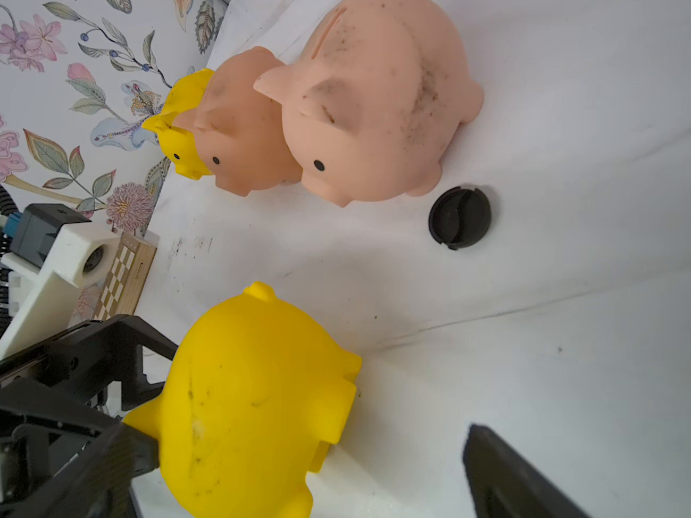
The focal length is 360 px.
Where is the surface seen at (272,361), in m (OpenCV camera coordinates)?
(-0.034, 0.043, 0.159)

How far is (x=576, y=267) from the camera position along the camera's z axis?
18.2 cm

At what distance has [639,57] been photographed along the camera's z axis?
0.189 meters

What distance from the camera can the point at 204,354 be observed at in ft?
0.514

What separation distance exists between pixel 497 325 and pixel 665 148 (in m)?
0.099

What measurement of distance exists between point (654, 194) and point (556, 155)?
1.73 inches

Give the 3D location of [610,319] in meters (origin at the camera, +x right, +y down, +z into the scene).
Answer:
(0.109, 0.023, 0.170)

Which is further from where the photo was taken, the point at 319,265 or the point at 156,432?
the point at 319,265

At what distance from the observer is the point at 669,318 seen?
6.28 inches

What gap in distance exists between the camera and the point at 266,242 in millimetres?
348

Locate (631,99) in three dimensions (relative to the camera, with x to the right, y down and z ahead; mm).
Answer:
(132, -70, 187)

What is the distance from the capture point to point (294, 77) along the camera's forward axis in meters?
0.193

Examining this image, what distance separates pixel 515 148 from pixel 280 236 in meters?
0.202

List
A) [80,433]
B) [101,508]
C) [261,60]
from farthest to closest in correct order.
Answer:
[261,60], [80,433], [101,508]

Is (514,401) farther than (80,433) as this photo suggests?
Yes

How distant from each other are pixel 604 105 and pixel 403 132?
0.097 m

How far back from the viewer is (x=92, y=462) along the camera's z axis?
2.92 inches

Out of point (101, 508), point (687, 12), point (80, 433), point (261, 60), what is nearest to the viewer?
point (101, 508)

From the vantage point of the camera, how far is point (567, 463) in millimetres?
166

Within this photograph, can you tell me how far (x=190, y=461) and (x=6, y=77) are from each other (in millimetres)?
681

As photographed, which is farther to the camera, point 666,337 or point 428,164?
point 428,164

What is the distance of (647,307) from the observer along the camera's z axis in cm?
16.4

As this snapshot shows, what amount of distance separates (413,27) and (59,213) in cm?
20.5
